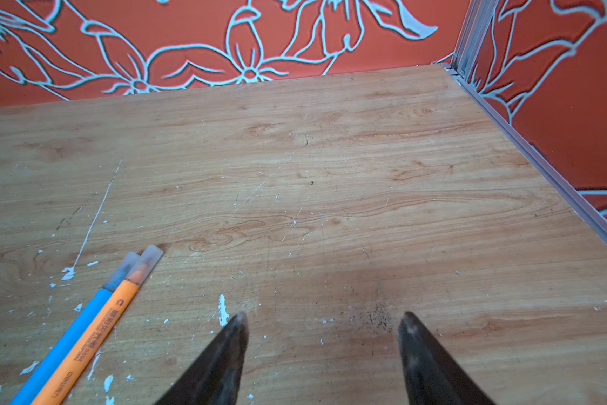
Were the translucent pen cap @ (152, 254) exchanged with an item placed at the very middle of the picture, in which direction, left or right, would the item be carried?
Left.
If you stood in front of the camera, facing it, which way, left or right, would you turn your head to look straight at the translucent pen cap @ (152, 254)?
Right.
